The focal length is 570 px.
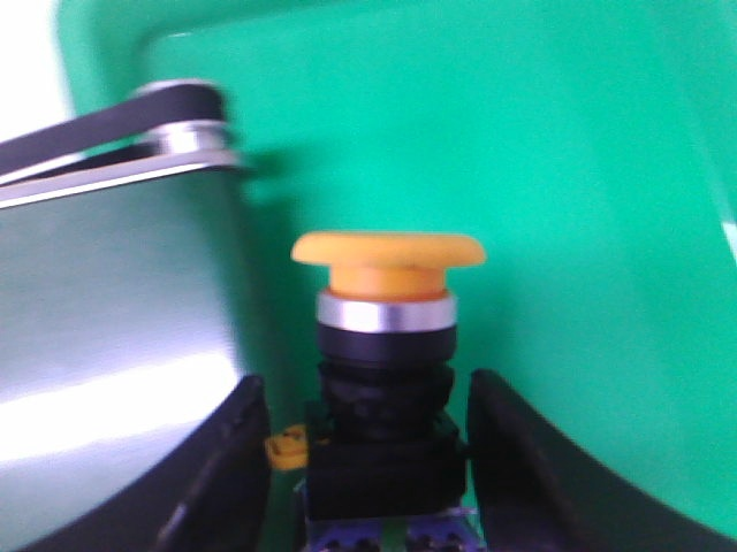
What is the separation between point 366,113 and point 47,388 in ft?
0.508

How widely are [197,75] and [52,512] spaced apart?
165 millimetres

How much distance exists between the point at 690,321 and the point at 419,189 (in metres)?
0.123

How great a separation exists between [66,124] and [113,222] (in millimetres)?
39

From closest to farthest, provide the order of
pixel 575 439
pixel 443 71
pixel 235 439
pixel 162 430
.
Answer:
pixel 235 439, pixel 162 430, pixel 575 439, pixel 443 71

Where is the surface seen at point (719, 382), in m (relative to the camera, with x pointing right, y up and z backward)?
(0.143, -0.048, -0.230)

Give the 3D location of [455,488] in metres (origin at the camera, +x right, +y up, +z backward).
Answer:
(0.014, -0.034, -0.086)

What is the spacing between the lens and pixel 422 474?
98mm

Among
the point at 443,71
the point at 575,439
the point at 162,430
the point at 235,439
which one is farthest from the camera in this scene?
the point at 443,71

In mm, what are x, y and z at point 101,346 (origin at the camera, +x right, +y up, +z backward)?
(-67, -22, -146)

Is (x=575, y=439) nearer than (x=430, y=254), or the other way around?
(x=430, y=254)

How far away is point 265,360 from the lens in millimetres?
150

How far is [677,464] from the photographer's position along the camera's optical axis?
223 mm

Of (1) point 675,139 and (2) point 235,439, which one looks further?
(1) point 675,139

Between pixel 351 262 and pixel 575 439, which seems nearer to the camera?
pixel 351 262

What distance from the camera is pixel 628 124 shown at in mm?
247

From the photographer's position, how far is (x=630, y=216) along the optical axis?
240mm

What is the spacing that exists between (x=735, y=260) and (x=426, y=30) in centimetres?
16.3

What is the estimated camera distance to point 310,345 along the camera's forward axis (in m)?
0.218

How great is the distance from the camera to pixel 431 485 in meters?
0.098

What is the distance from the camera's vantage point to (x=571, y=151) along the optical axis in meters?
0.243

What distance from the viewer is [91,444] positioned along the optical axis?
142 millimetres

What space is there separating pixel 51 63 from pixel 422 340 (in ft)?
0.673
